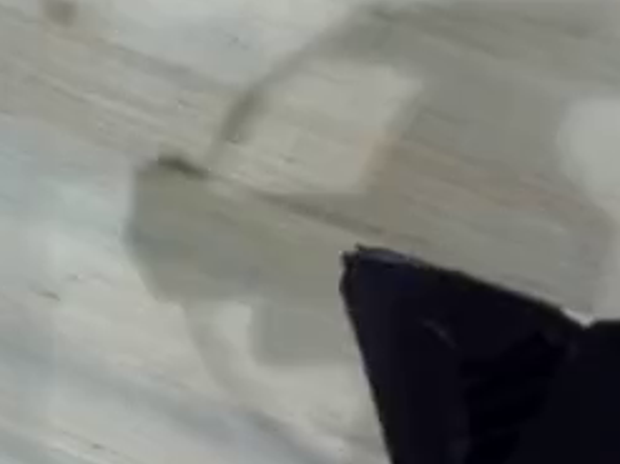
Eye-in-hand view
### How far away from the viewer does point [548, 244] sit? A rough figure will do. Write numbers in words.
Forty-one centimetres.

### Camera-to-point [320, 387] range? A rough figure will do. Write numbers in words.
Forty-two centimetres.

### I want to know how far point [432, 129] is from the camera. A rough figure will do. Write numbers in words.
Forty centimetres.

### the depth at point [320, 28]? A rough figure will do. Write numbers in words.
Thirty-nine centimetres.

